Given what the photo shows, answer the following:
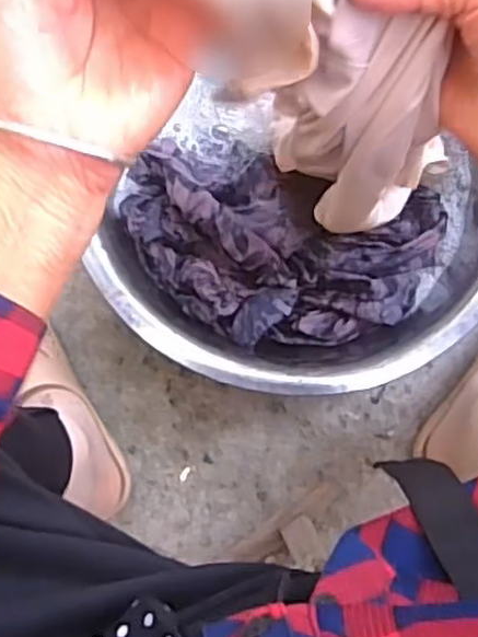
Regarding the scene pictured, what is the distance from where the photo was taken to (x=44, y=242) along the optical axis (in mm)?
276

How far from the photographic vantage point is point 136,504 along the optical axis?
0.694 meters

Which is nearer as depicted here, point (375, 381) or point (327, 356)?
point (375, 381)

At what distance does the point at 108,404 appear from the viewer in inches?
27.10

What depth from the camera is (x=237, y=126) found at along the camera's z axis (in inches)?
25.05

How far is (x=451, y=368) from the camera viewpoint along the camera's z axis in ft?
2.248

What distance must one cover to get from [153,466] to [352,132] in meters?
0.445

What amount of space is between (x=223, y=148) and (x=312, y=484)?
1.046ft

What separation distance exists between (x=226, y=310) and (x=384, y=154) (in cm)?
27.2

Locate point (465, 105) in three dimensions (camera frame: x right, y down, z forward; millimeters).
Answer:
(96, -91, 293)

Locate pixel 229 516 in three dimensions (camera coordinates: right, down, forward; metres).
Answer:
(-0.007, 0.175, 0.695)

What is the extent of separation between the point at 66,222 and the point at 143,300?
307mm

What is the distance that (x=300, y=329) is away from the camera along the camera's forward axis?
2.033ft

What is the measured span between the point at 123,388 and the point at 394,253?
0.276m

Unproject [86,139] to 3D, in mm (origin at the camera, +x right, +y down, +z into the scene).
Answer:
(-56, -68, 266)

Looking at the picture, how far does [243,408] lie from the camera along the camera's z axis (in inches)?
27.03

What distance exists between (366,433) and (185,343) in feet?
0.719

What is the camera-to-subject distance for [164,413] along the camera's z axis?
27.13 inches

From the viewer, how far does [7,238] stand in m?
0.271
